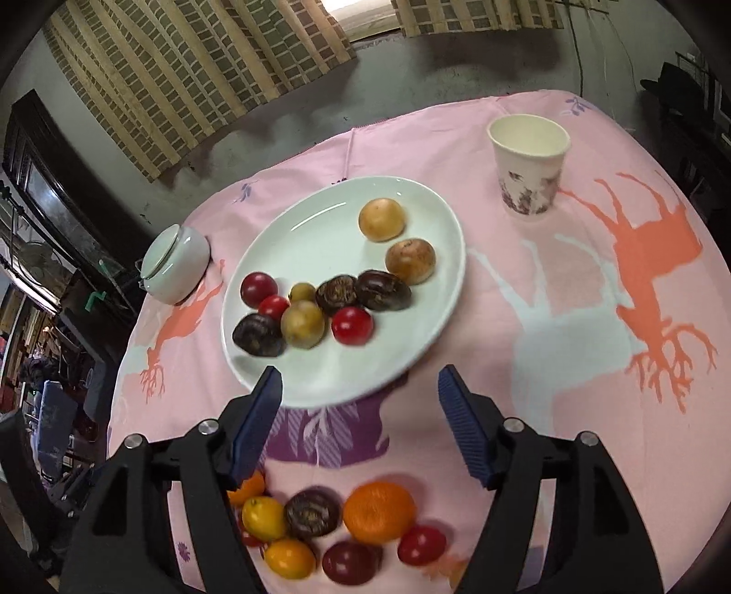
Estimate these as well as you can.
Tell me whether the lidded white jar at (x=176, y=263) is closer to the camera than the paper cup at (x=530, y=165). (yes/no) No
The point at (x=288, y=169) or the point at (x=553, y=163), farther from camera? The point at (x=288, y=169)
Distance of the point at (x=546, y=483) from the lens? 0.124 m
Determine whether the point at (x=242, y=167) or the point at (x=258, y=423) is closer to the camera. The point at (x=258, y=423)
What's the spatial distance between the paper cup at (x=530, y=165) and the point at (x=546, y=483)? 0.224 m
